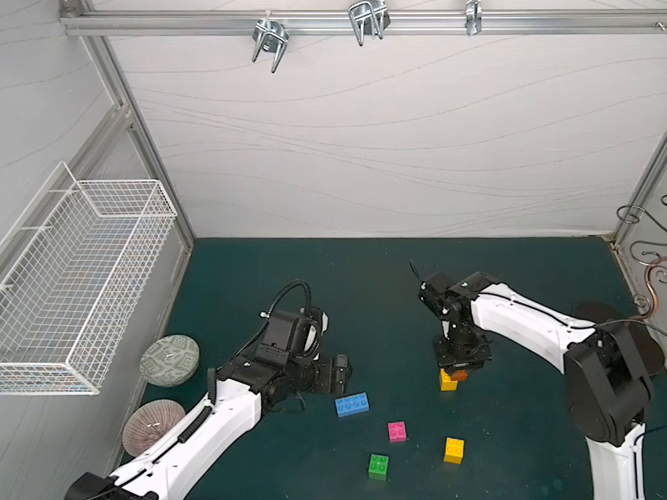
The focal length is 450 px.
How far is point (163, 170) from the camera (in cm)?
107.8
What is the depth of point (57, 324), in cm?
67.9
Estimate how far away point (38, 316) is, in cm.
68.4
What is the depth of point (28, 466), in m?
0.702
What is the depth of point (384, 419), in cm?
90.8
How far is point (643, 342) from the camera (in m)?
1.017
